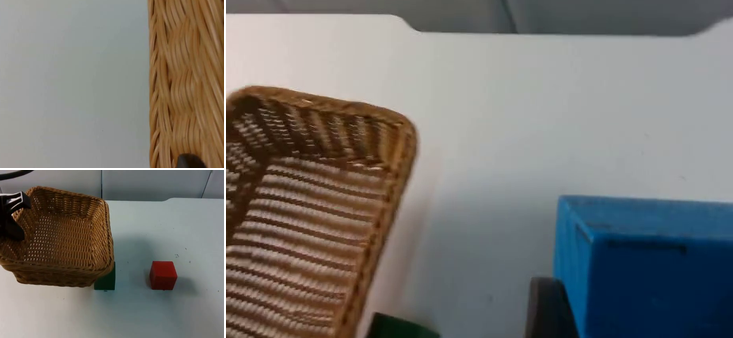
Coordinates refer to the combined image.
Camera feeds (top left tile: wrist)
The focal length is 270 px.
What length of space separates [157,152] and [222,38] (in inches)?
2.28

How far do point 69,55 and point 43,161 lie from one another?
103mm

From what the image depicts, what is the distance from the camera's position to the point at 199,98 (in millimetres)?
106

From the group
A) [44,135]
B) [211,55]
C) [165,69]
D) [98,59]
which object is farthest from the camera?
[98,59]

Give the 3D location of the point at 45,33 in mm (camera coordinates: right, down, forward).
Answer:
(-64, -48, 260)

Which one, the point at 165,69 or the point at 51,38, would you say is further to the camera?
the point at 51,38

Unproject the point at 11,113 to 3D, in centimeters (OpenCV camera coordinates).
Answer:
(-8.7, 2.6, 23.5)

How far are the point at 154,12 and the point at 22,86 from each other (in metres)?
0.15

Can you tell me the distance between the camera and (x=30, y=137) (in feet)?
0.78

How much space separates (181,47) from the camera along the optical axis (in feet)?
0.40

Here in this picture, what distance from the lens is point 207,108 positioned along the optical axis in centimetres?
10.3

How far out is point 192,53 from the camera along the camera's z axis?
0.11 meters

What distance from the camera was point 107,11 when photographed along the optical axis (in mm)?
294

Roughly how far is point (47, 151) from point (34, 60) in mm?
84

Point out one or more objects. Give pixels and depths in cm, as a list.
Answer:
- woven wall [195,84]: 11.0 cm

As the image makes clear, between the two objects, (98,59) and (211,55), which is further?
(98,59)

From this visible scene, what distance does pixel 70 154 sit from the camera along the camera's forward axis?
0.25m

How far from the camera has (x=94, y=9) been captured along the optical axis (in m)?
0.29
